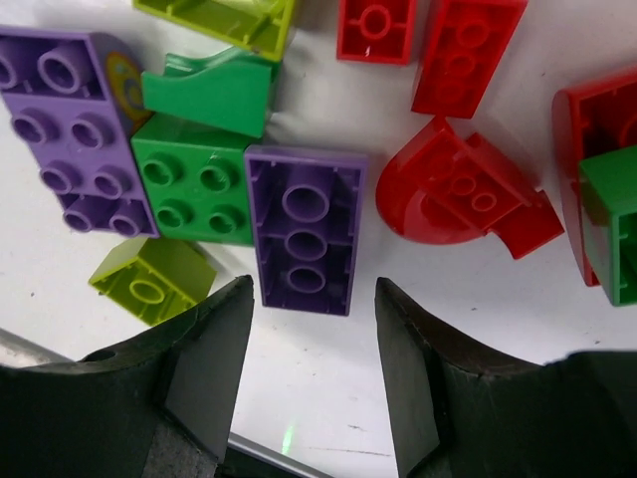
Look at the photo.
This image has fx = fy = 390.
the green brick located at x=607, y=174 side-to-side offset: 6.6 cm right
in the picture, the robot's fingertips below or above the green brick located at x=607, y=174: below
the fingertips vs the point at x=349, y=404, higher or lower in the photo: higher
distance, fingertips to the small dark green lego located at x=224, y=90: 7.9 cm
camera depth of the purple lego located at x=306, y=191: 11.3 cm
